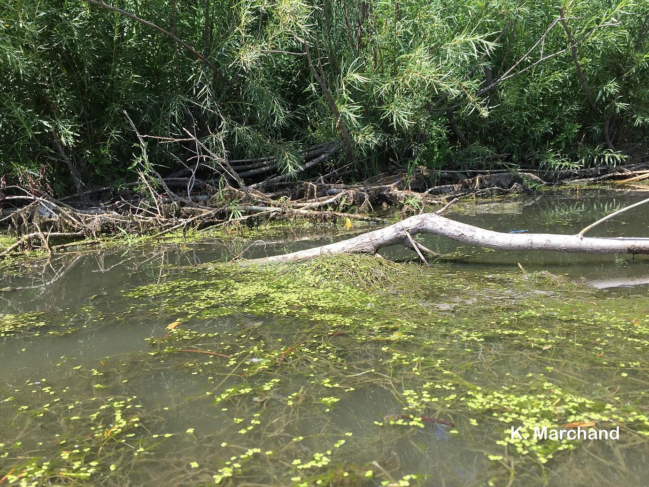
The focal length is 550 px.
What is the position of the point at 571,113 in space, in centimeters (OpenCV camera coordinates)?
(328, -172, 730)

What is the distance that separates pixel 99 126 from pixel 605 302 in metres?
4.74

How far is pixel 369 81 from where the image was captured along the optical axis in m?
5.41

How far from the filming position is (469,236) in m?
3.27

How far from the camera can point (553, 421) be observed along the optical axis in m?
1.53

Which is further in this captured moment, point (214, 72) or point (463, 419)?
point (214, 72)

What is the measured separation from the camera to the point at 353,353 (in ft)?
6.78

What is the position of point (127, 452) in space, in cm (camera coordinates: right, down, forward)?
(-55, 58, 153)

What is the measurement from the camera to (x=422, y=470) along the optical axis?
1.39 metres

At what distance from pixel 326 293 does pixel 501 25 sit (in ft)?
16.2

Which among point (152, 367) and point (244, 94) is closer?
point (152, 367)

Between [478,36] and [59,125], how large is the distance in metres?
3.92

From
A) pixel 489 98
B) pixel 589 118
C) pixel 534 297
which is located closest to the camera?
pixel 534 297

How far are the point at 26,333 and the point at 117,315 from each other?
0.40 metres

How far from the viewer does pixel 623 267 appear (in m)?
3.06

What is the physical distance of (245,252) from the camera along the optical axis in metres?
4.09

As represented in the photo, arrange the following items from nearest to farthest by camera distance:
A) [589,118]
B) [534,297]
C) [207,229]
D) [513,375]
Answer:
[513,375]
[534,297]
[207,229]
[589,118]

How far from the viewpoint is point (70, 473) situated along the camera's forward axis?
145 cm

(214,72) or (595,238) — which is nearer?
(595,238)

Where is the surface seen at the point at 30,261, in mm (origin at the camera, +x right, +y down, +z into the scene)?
(-2190, 136, 4090)

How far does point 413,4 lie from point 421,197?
81.6 inches

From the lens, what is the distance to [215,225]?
5.09 meters

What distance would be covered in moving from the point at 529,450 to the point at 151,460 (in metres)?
1.00
